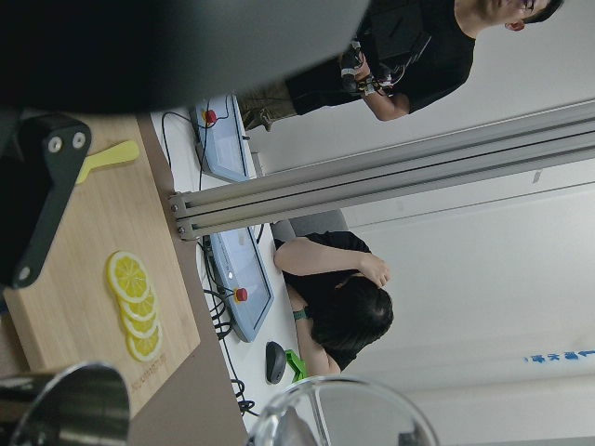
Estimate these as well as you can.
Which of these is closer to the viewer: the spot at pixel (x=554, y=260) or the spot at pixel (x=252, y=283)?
The spot at pixel (x=252, y=283) is nearer the lens.
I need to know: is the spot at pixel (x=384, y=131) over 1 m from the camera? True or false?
True.
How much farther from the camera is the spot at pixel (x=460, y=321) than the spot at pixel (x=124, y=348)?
Around 2.1 m, I think.
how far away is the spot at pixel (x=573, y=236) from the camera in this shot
I'd say 2.3 m.
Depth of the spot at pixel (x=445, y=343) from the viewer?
I'd estimate 2.6 m.
